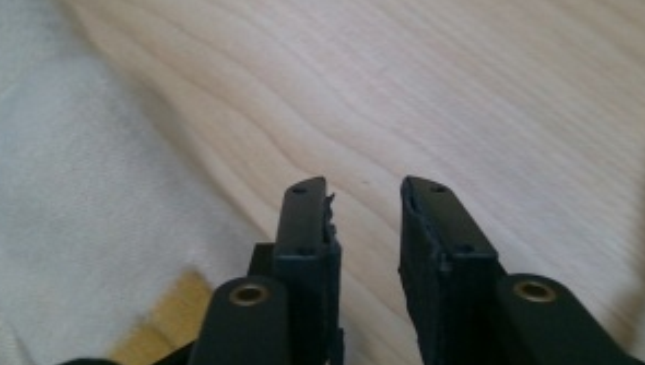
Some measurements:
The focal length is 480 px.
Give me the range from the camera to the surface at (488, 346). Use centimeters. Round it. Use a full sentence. The surface at (488, 346) lies at roughly 7cm from the camera.
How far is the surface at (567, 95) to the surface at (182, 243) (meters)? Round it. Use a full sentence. The Euclidean distance from the surface at (567, 95) to the surface at (182, 243) measures 0.13m.
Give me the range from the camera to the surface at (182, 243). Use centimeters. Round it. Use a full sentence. The camera sees the surface at (182, 243) at a depth of 13cm.
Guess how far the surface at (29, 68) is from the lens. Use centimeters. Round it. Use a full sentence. Measured from the camera, the surface at (29, 68) is 15cm away.
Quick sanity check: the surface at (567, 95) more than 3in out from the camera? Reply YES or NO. YES
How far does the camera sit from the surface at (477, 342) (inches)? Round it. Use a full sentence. From the viewpoint of this photo, the surface at (477, 342) is 3in away.
